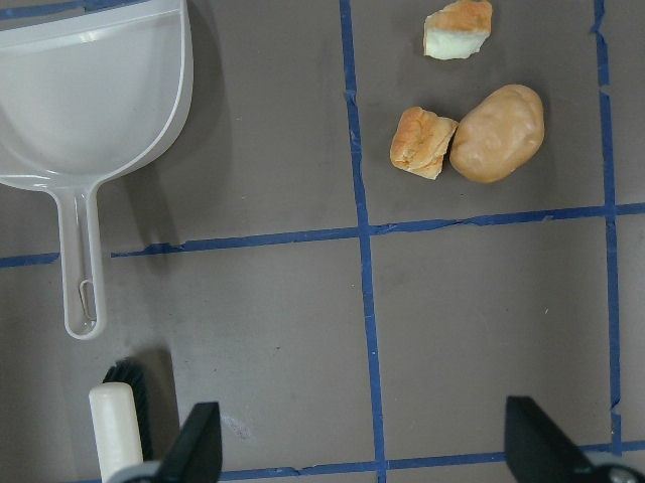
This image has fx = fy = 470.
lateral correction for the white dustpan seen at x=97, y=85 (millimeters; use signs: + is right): -230
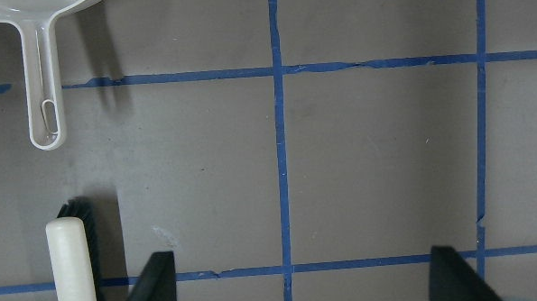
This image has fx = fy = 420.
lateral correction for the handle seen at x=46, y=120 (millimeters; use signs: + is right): -223
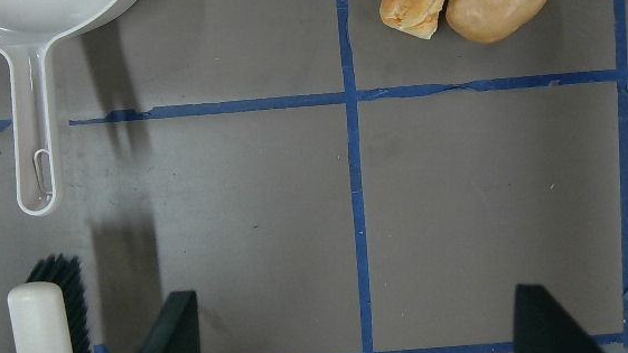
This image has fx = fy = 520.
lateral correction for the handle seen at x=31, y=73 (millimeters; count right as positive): -225
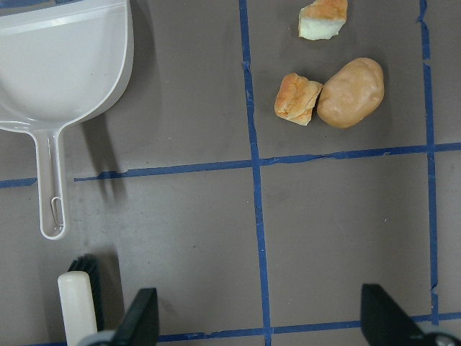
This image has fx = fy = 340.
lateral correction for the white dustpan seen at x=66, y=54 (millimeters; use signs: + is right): -232
